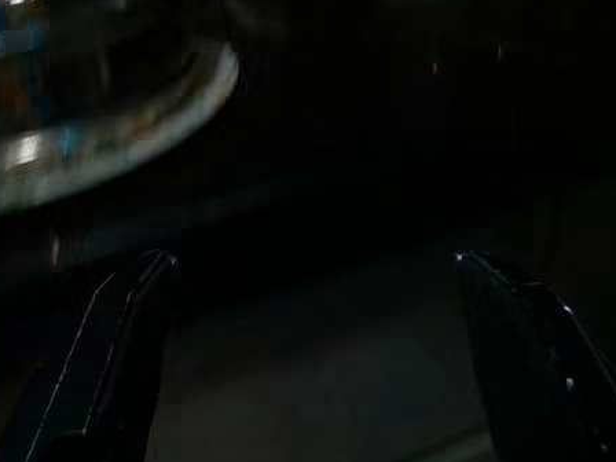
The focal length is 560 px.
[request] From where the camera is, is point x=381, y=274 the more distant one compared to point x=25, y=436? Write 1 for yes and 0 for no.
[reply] 1
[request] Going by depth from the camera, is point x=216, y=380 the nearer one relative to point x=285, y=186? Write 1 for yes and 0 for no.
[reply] 0
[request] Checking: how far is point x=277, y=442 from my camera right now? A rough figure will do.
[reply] 12 in
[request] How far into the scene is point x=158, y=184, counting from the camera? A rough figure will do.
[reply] 8 in
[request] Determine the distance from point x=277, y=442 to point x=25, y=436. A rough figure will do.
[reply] 10 in
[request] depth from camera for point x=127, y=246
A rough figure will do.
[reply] 7 in
